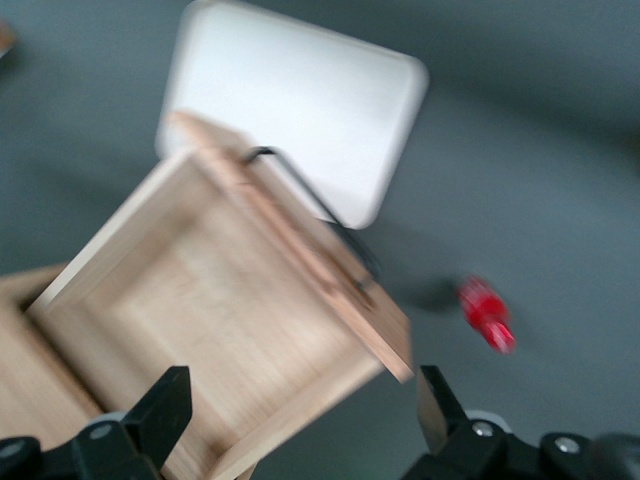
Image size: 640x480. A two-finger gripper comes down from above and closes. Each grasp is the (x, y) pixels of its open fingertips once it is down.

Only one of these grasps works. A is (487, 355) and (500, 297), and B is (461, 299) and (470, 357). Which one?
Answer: A

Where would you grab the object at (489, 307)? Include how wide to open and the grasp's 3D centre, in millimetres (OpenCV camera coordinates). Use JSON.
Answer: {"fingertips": [[466, 328], [521, 322]], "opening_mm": 61, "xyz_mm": [198, 99, 449]}

